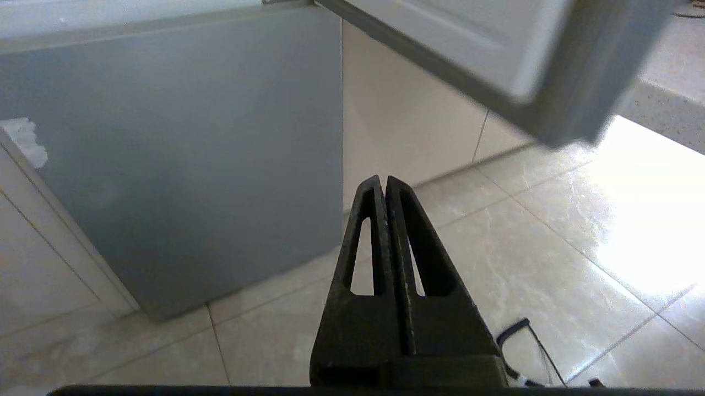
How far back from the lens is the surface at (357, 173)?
Roughly 4.0 feet from the viewpoint.
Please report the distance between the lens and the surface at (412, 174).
The surface at (412, 174) sits about 4.5 feet away.
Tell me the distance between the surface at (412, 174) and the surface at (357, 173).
Straight line: 0.9 feet.
